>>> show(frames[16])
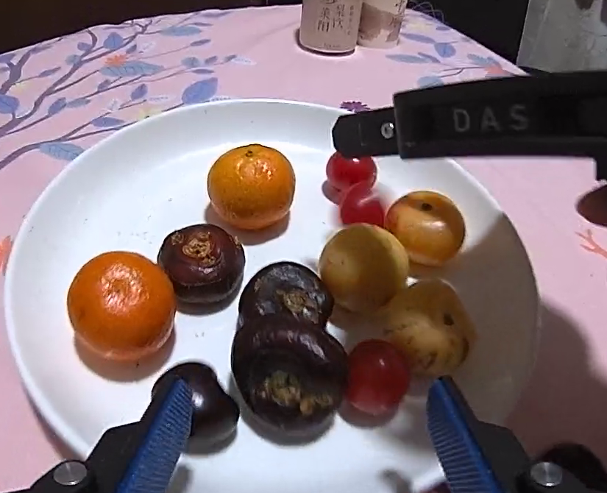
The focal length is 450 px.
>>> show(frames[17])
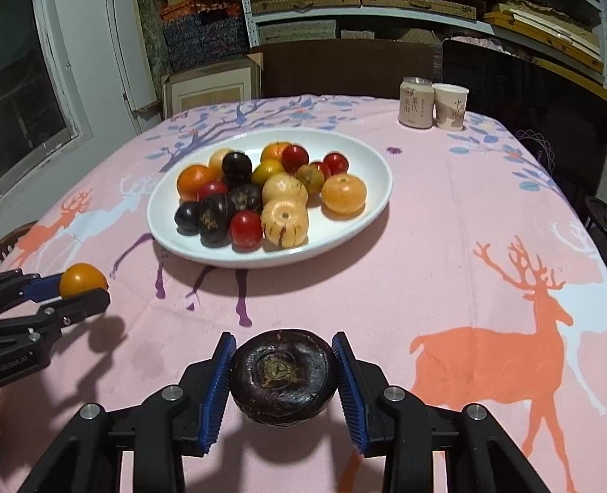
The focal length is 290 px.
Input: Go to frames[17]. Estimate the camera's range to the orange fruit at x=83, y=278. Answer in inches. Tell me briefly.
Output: About 6.0 in.
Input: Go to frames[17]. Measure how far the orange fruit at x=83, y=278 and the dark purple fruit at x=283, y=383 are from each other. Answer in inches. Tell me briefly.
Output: Estimated: 6.3 in.
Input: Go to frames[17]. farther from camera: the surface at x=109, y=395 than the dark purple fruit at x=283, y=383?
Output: yes
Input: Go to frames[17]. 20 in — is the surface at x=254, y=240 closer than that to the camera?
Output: yes
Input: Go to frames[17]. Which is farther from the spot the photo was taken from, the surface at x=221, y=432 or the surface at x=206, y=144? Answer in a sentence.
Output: I'd go with the surface at x=206, y=144.
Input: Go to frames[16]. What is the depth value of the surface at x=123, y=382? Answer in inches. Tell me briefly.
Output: Approximately 6.9 in.
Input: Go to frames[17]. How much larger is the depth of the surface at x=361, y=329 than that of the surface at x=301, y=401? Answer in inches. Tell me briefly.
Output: Close to 3.8 in.
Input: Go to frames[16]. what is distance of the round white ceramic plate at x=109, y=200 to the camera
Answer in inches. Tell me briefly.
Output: 9.6 in, roughly.
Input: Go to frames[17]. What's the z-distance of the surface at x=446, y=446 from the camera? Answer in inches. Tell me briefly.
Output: Estimated at 2.3 in.
